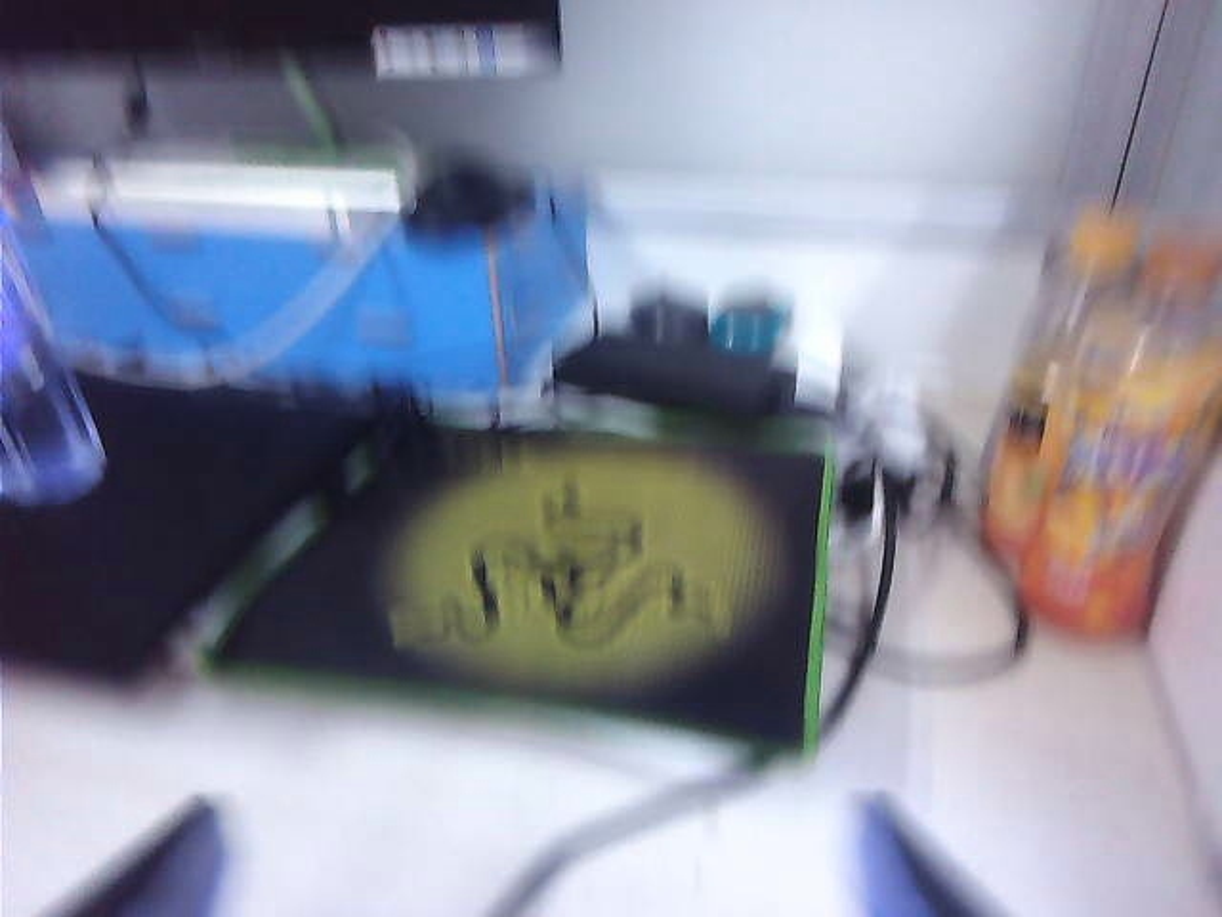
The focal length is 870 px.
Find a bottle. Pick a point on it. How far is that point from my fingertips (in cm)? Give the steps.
Where the fingertips would meet: pixel (540, 794), depth ≈ 9.6 cm
Bottle: pixel (1089, 276), depth ≈ 45.4 cm
Forward = object depth − fingertip depth = 45.4 − 9.6 = 35.8 cm
Right of the fingertips ≈ 25.2 cm
Down from the fingertips ≈ -13.1 cm
Distance = √(forward² + right² + down²) = √(35.8² + 25.2² + (-13.1)²) = 45.7 cm
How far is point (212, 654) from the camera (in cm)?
41.3
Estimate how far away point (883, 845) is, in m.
0.090
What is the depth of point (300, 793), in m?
0.416
